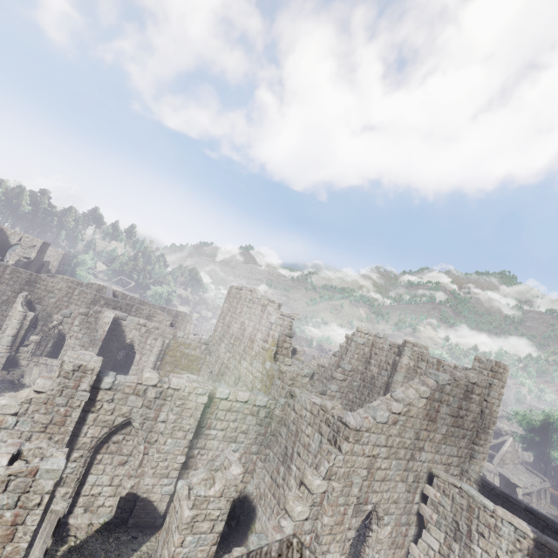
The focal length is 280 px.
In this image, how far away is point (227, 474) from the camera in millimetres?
8289

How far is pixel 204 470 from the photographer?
9.33 meters

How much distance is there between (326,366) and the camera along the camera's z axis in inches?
1054

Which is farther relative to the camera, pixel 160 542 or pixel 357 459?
pixel 357 459

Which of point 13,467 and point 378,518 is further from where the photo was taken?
point 378,518

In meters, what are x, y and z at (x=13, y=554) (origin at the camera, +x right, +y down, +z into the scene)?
(-5.75, 5.96, 6.04)

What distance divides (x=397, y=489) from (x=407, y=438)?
7.36 ft

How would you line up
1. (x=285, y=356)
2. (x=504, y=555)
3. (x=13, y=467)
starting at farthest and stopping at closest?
(x=285, y=356), (x=504, y=555), (x=13, y=467)

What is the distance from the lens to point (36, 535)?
9.98m

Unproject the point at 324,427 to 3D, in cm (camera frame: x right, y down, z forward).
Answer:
(199, 646, 1212)

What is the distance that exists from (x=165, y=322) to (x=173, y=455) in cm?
1877

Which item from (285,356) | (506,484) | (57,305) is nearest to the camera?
(285,356)

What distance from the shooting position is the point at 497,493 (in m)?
13.3

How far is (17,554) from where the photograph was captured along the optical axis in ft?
19.9

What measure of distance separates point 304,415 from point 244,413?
310 centimetres

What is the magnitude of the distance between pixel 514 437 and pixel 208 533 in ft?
185

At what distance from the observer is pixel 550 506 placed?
109 ft

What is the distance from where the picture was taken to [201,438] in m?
13.2

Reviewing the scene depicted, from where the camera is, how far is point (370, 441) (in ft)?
37.7

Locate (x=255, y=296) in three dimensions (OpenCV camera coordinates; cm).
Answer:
(-196, 144, 2367)

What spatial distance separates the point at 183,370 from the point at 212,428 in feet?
47.2

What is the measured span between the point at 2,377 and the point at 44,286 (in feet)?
27.0

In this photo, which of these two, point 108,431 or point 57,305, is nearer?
point 108,431
